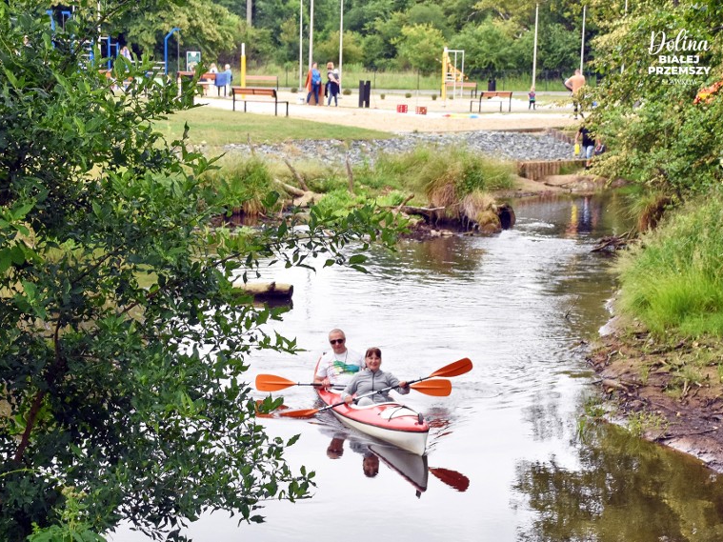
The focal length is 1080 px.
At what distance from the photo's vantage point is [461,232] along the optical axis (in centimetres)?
2205

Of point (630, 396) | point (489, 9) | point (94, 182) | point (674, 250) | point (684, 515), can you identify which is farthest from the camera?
point (489, 9)

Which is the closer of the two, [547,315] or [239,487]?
[239,487]

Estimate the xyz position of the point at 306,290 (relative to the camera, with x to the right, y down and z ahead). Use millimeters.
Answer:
(-871, 300, 17037)

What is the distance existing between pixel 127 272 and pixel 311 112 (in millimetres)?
31005

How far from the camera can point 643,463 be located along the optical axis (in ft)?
32.0

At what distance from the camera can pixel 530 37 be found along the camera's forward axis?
181ft

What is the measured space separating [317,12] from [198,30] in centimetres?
1650

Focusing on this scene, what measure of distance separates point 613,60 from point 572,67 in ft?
143

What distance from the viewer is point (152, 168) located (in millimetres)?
4964

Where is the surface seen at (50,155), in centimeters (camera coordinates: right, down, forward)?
(-129, -48, 448)

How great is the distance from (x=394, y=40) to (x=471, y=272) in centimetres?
4127

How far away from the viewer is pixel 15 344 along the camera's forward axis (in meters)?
4.64

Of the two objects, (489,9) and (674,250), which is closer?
(674,250)

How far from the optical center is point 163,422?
15.5ft

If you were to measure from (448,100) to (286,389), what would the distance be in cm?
3571

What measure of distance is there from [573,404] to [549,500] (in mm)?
2550

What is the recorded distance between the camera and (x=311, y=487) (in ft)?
29.4

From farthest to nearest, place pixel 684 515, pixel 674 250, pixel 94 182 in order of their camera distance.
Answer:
pixel 674 250, pixel 684 515, pixel 94 182

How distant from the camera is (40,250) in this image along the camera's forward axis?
15.3 feet

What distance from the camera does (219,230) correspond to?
198 inches

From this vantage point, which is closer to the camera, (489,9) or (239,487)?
(239,487)

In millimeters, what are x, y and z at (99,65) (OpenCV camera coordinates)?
(-1188, -933, 4890)
